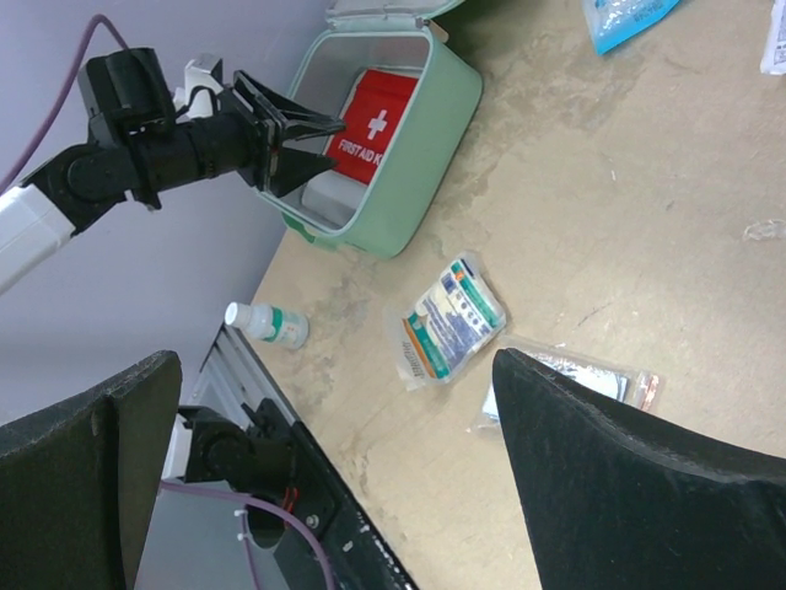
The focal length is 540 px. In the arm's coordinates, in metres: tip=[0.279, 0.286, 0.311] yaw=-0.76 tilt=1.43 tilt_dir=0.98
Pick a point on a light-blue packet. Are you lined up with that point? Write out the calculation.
Light-blue packet: at (615, 30)
Spot straight below the gripper: (707, 466)
Offset right in the image ≈ 0.034 m, after correcting for the viewing angle (in raw pixels, the point is left of the landing spot)
Offset up in the image ≈ 0.345 m
Image right, in the arm's axes = (cos(yaw), sin(yaw)) = (cos(-0.76), sin(-0.76)) = (0.725, -0.689)
Image up, in the arm's axes = (-sin(yaw), cos(yaw)) = (0.689, 0.725)
Move = offset right * image right + offset up * image up = 0.034 * (0.725, -0.689) + 0.345 * (0.689, 0.725) = (0.262, 0.227) m
Goal = tip + move = (0.279, 0.286) + (0.262, 0.227) = (0.541, 0.513) m
Distance to move = sqrt(0.262^2 + 0.227^2) = 0.347 m
Lined up (within 0.02 m)? 0.347 >= 0.02, so no
